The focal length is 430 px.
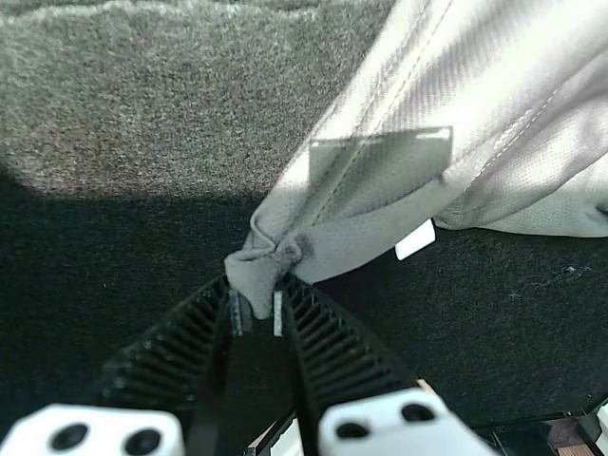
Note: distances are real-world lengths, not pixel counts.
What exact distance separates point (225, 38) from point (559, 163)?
0.129 meters

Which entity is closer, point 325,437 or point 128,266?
point 325,437

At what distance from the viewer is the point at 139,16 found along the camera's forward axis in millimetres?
136

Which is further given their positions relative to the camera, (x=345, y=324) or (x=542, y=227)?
(x=542, y=227)

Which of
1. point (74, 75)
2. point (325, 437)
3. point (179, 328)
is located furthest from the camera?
point (74, 75)

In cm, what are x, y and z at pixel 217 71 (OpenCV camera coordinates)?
(-2.6, -5.1, 14.7)

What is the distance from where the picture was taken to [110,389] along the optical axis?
0.082m

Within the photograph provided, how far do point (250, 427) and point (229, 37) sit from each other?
20.5cm

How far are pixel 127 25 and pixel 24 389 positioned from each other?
18.9 centimetres

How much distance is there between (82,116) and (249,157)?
2.34 inches

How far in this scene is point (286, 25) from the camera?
0.141m

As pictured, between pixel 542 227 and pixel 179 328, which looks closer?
pixel 179 328

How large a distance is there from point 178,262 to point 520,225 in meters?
0.146

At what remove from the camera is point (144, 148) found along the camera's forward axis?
15.9cm

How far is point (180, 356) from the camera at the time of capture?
3.70 inches

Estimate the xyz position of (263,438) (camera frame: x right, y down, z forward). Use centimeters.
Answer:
(-1.7, 12.4, 24.8)

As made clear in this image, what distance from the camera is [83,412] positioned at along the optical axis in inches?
2.94

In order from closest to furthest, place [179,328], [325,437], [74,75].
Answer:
[325,437] → [179,328] → [74,75]

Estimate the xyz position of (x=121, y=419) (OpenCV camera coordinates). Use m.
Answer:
(-0.029, 0.034, 0.074)

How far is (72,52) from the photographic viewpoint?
14.0 cm

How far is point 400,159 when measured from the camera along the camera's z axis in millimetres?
140

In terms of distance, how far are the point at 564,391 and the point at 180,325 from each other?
0.808 feet

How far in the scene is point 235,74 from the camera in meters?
0.148
